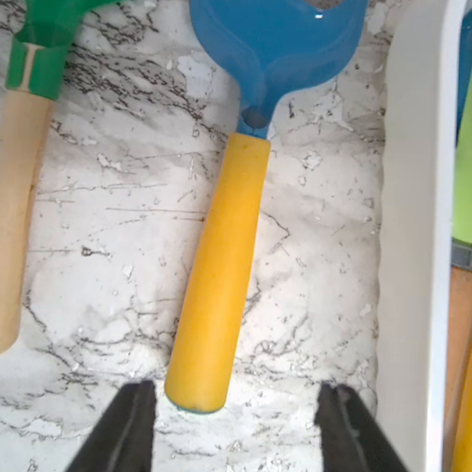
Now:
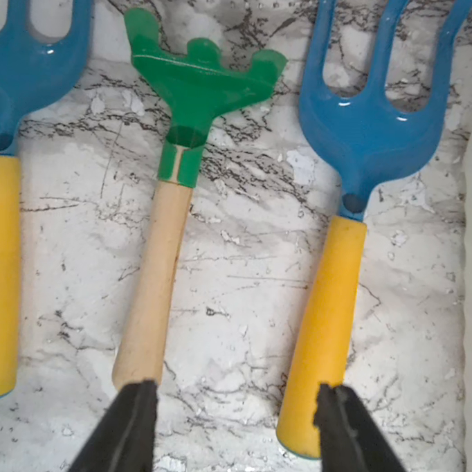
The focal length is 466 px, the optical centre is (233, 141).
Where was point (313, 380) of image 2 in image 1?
[209, 327]
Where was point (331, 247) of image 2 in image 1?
[228, 170]
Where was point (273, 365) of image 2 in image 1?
[164, 309]
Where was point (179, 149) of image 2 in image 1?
[32, 49]
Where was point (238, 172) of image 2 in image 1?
[117, 83]
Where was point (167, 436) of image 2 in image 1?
[37, 396]
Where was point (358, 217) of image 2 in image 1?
[259, 134]
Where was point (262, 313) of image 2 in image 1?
[150, 250]
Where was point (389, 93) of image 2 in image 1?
out of view
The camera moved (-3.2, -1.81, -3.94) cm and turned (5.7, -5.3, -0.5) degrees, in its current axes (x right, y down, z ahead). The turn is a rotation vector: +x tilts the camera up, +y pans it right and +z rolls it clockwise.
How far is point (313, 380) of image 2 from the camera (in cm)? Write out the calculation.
Same point in image 1: (209, 327)
Lens distortion: small, but non-square pixels can throw off triangulation
Depth by eye ≈ 21.1 cm
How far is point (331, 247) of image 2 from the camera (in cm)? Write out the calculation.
Same point in image 1: (228, 170)
Lens distortion: small, but non-square pixels can throw off triangulation
Depth by eye ≈ 21.9 cm
